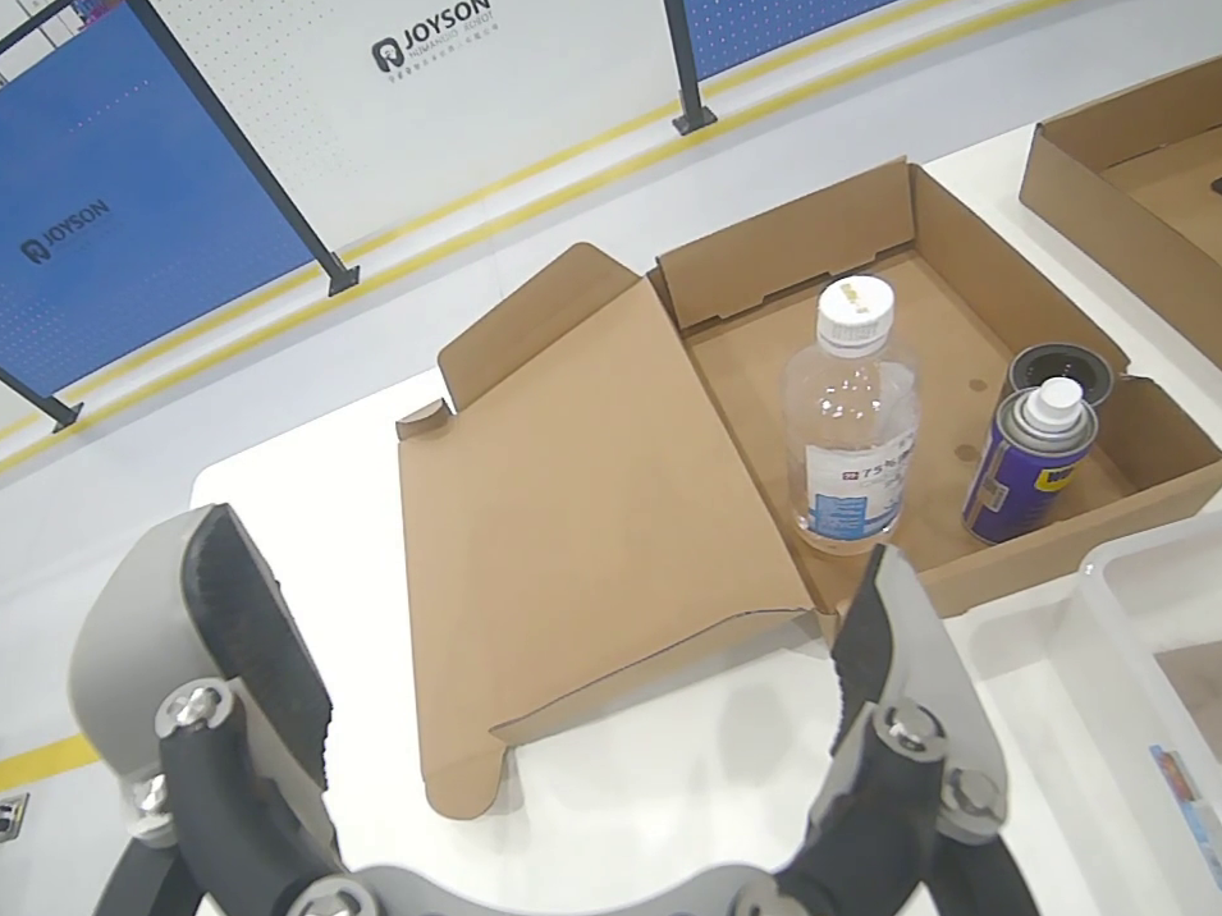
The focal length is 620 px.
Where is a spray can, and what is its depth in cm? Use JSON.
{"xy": [1044, 429], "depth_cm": 28.3}
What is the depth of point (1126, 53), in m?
1.647
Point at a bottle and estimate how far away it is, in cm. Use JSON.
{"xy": [851, 386], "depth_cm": 27.8}
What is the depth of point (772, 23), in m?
2.028
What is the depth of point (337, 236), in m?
2.367
